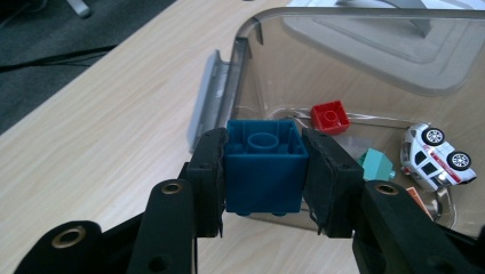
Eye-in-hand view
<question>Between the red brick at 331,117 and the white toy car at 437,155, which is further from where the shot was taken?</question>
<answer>the red brick</answer>
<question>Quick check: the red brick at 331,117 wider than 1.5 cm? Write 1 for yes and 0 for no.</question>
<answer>1</answer>
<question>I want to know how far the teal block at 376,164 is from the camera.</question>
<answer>23.4 cm</answer>
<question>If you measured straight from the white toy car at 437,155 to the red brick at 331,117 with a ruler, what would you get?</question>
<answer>10.2 cm</answer>
